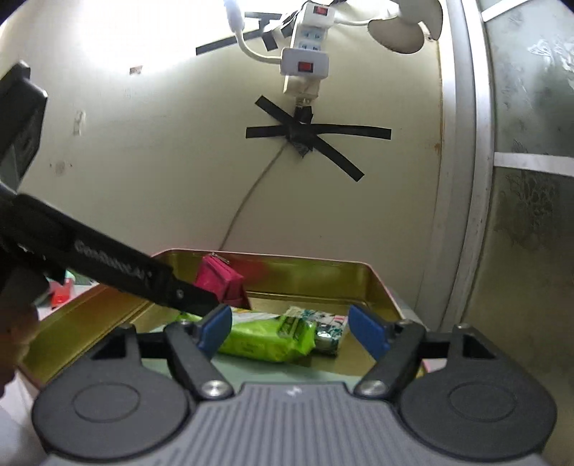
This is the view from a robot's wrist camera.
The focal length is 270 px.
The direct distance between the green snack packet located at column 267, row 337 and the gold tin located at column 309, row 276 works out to 151 millimeters.
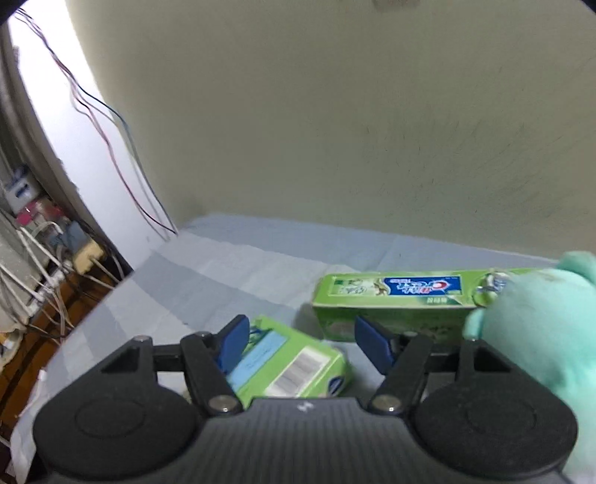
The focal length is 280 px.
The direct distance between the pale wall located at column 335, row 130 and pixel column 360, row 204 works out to 78 millimeters.
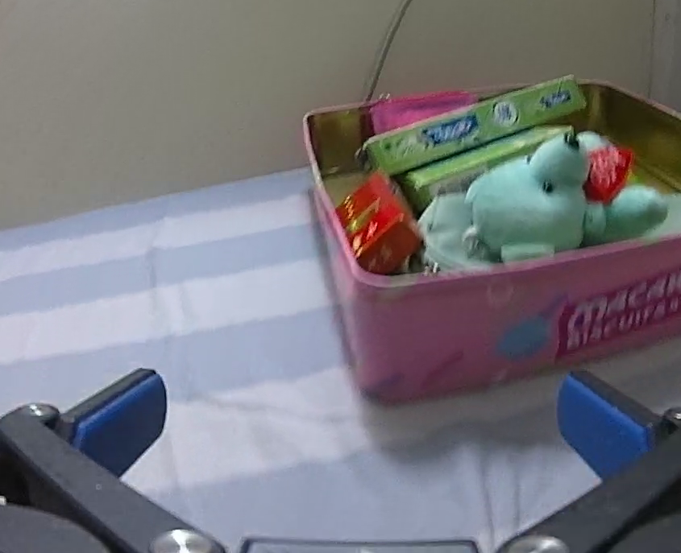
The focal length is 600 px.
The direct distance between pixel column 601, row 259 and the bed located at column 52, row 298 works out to 362 millimeters.
